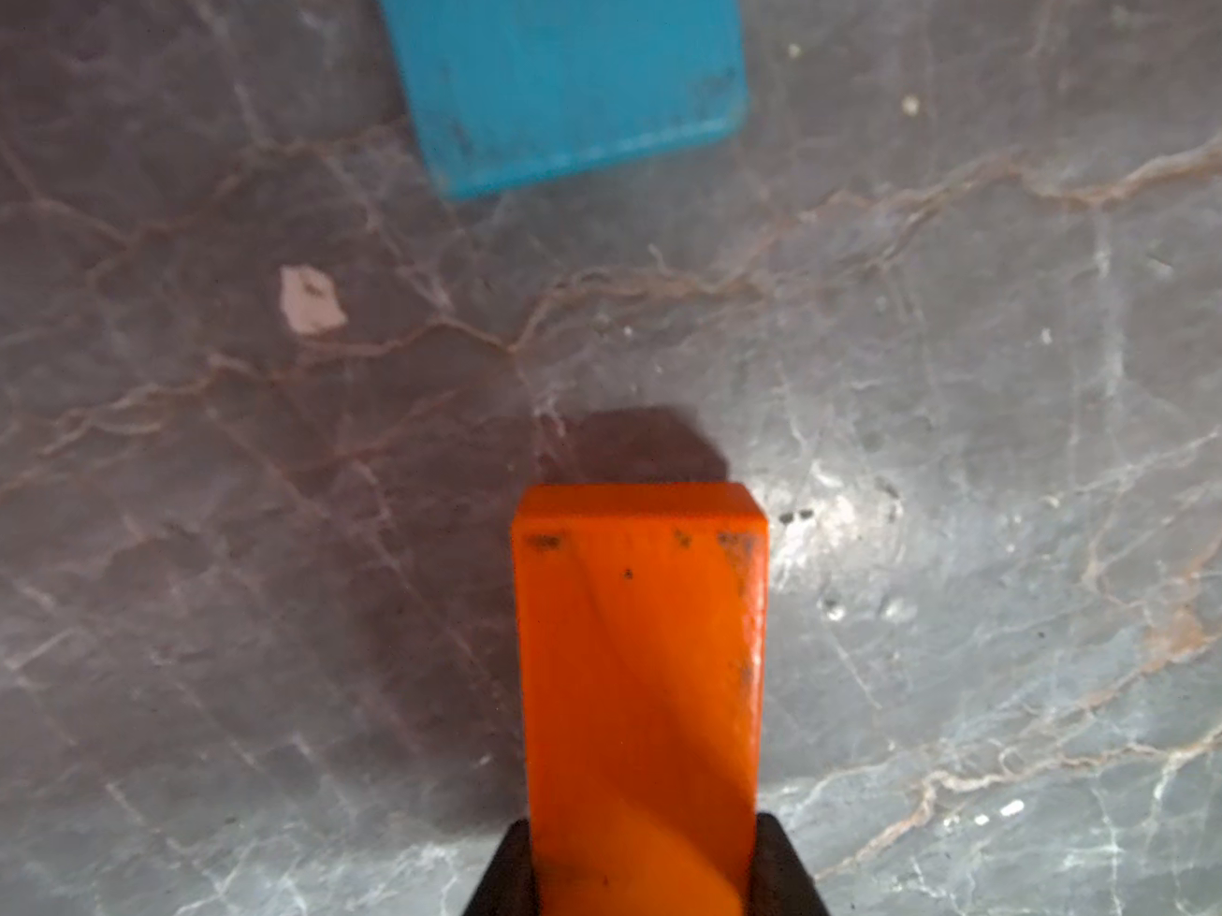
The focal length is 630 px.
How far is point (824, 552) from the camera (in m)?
0.09
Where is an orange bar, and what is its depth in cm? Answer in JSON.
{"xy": [639, 560], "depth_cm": 6.9}
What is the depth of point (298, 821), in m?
0.10
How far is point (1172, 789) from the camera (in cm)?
12.0
